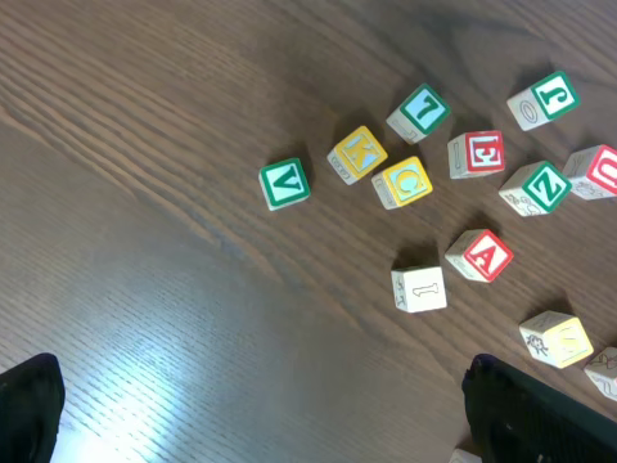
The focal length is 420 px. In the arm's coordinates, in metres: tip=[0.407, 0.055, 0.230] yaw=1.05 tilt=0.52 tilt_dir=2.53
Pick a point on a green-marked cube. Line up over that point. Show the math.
Green-marked cube: pixel (284, 184)
Where the gripper would land: (242, 292)
Error right in the picture: about 0.029 m
Error up in the picture: about 0.081 m
Picture right, in the arm's axes = (cos(yaw), sin(yaw)) = (cos(1.05), sin(1.05)) = (0.498, 0.867)
Picture up, in the arm's axes = (-sin(yaw), cos(yaw)) = (-0.867, 0.498)
Move = error right * picture right + error up * picture up = 0.029 * (0.498, 0.867) + 0.081 * (-0.867, 0.498) = (-0.056, 0.065) m
Target = tip + move = (0.407, 0.055) + (-0.056, 0.065) = (0.351, 0.120) m
Distance to move = sqrt((-0.056)^2 + 0.065^2) = 0.086 m
Lined up before the move (within 0.02 m)? 0.086 >= 0.02, so no
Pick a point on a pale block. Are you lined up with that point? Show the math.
Pale block: pixel (418, 283)
Where the gripper would land: (242, 292)
Error right in the picture: about 0.128 m
Error up in the picture: about 0.010 m
Picture right, in the arm's axes = (cos(yaw), sin(yaw)) = (cos(1.05), sin(1.05)) = (0.498, 0.867)
Picture up, in the arm's axes = (-sin(yaw), cos(yaw)) = (-0.867, 0.498)
Move = error right * picture right + error up * picture up = 0.128 * (0.498, 0.867) + 0.010 * (-0.867, 0.498) = (0.055, 0.116) m
Target = tip + move = (0.407, 0.055) + (0.055, 0.116) = (0.462, 0.171) m
Distance to move = sqrt(0.055^2 + 0.116^2) = 0.128 m
Lined up (within 0.02 m)? 0.128 >= 0.02, so no
